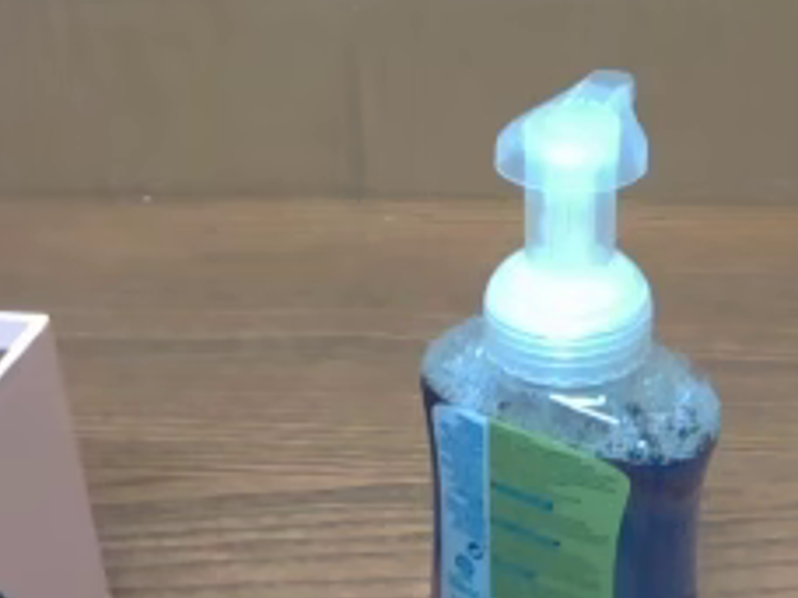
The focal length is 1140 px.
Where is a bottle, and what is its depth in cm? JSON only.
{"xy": [572, 410], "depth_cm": 27.6}
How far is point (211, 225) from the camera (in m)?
0.606
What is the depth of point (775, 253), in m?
0.578
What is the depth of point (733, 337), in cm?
50.2
